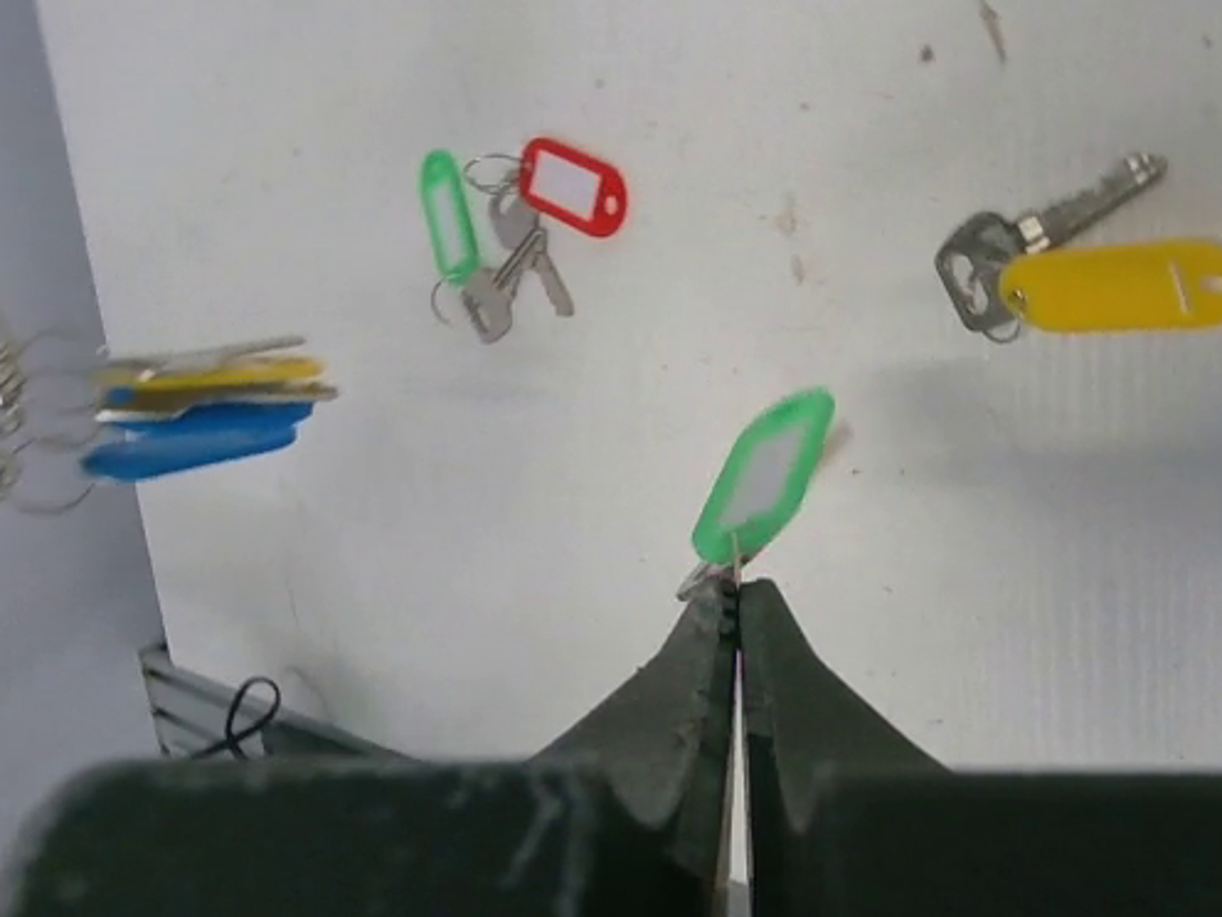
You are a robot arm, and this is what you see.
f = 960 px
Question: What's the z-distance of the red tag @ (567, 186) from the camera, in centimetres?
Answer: About 29.8 centimetres.

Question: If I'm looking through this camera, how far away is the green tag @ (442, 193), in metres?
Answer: About 0.344 metres.

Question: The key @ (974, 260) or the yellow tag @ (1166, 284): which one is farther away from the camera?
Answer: The key.

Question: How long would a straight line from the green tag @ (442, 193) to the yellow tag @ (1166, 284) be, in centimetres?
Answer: About 25.8 centimetres.

